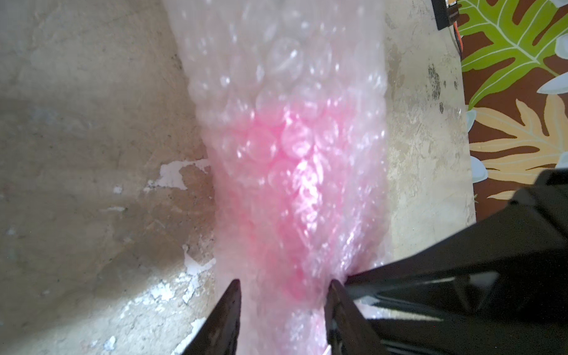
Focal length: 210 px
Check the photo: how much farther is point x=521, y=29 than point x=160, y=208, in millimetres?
about 287 millimetres
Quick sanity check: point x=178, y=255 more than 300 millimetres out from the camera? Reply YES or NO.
NO
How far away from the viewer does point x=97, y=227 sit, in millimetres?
about 106 millimetres
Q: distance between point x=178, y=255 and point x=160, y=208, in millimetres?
about 29 millimetres
